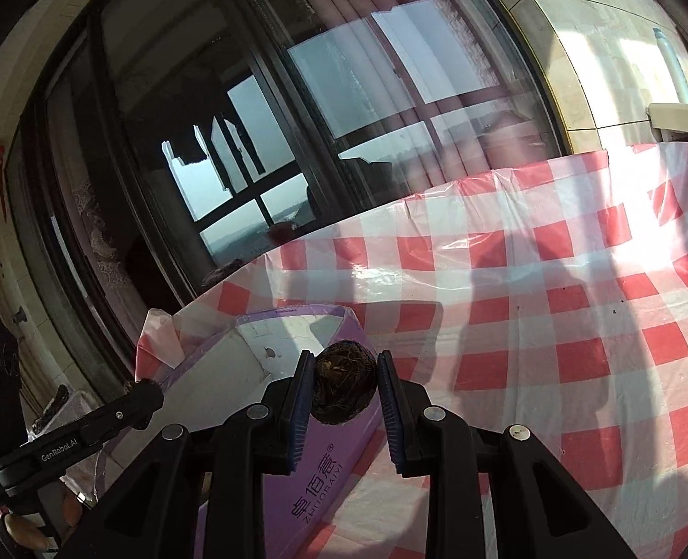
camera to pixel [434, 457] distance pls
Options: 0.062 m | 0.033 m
0.062 m

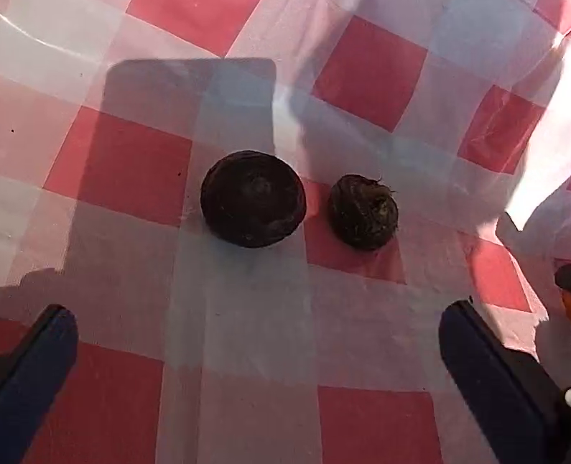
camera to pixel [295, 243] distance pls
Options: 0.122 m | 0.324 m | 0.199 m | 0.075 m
0.199 m

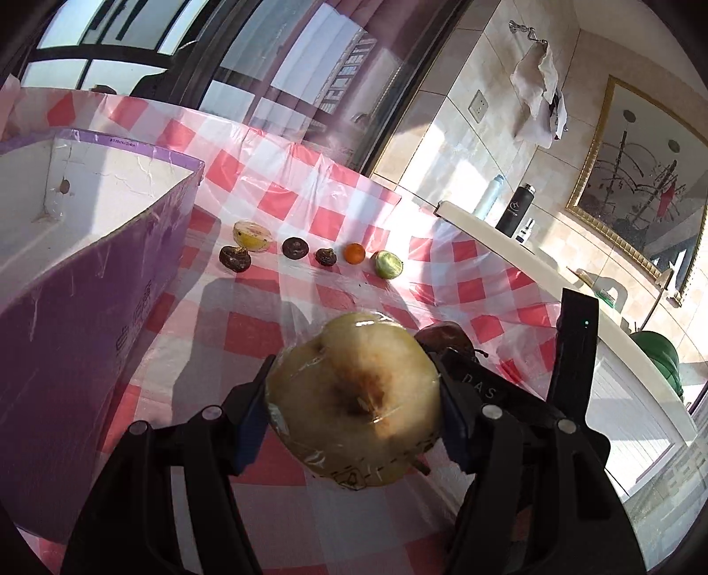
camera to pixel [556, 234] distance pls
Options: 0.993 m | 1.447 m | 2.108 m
0.993 m

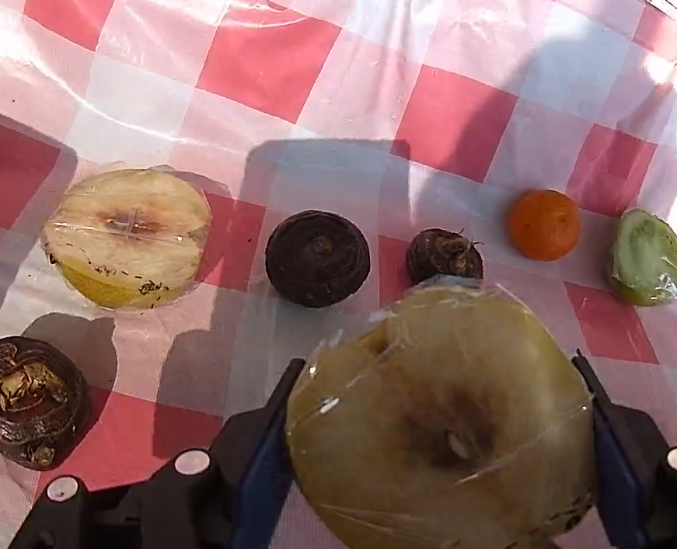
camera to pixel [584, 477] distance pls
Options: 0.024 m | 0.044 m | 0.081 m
0.081 m

